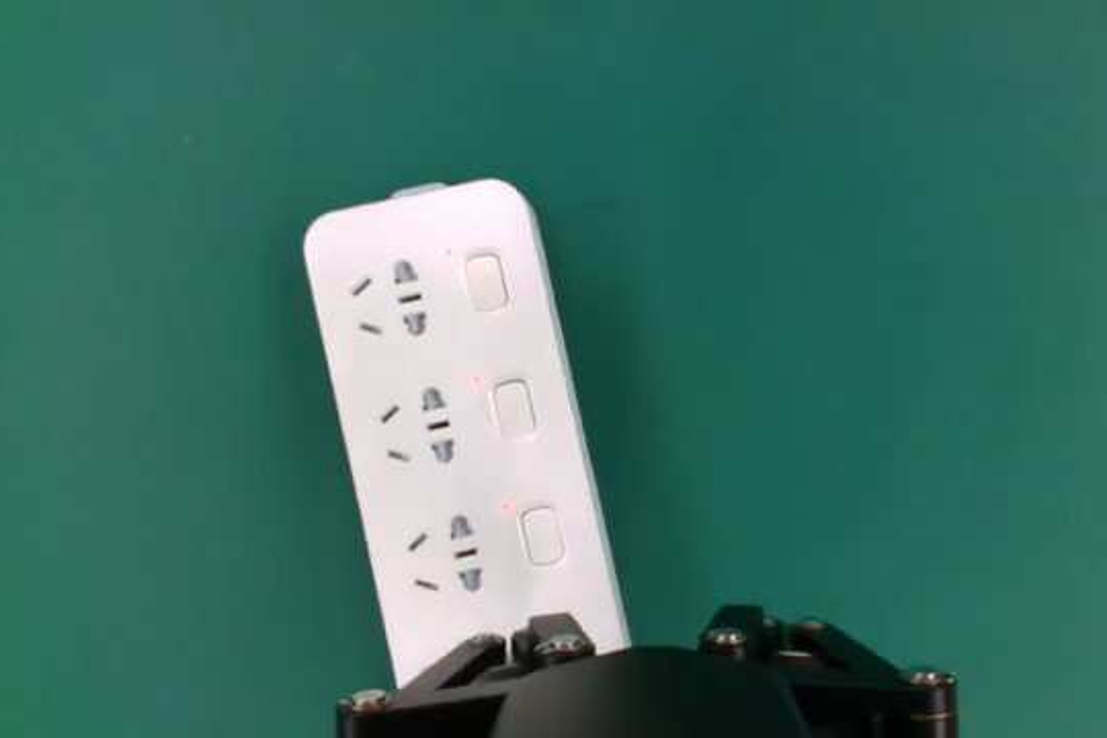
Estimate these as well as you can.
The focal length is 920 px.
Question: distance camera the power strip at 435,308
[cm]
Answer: That's 29.8 centimeters.

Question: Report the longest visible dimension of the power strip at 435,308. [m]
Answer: Roughly 0.145 meters at its longest.

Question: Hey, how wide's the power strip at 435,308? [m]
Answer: Around 0.073 meters, I'd say.

